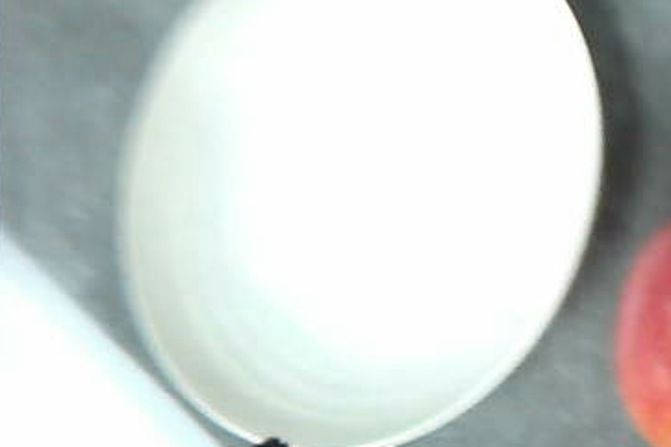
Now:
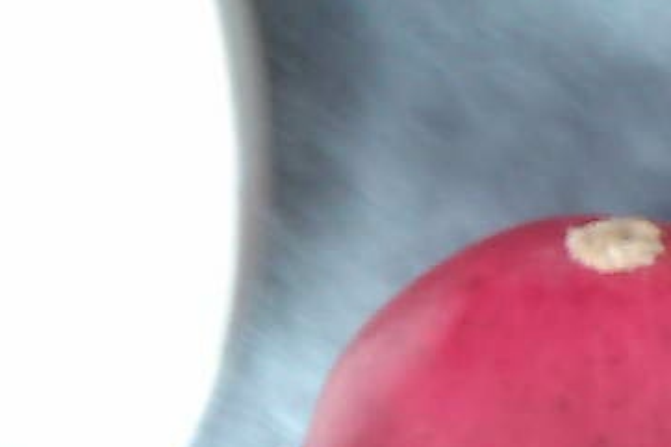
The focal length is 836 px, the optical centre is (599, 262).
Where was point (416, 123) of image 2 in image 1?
[665, 198]
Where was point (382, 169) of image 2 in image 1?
[644, 222]
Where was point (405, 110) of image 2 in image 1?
[660, 192]
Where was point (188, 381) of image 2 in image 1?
[542, 309]
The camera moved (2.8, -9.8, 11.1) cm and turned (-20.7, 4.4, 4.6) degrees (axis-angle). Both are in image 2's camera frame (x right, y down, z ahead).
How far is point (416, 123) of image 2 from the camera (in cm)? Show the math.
Match in image 1: (665, 198)
Lens distortion: small
Corrected for the turn = (665, 198) rotated by (20.7, -4.4, -4.6) degrees = (584, -131)
Shift in y = -131 − 123 = -254 px
Pixels from centre = -131 − 262 = -393 px
Depth = (focal length × move down − pixels from centre × move ahead) ÷ shift = (836 × (-9.8) − (-393) × 11.1) ÷ (-254) = (-8192.8 − (-4362.3)) ÷ (-254) = -3830.5 ÷ (-254) = 15.1 cm
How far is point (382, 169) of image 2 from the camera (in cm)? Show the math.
Match in image 1: (644, 222)
Lens distortion: small
Corrected for the turn = (644, 222) rotated by (20.7, -4.4, -4.6) degrees = (564, -101)
Shift in y = -101 − 169 = -270 px
Pixels from centre = -101 − 262 = -363 px
Depth = (focal length × move down − pixels from centre × move ahead) ÷ shift = (836 × (-9.8) − (-363) × 11.1) ÷ (-270) = (-8192.8 − (-4029.3)) ÷ (-270) = -4163.5 ÷ (-270) = 15.4 cm
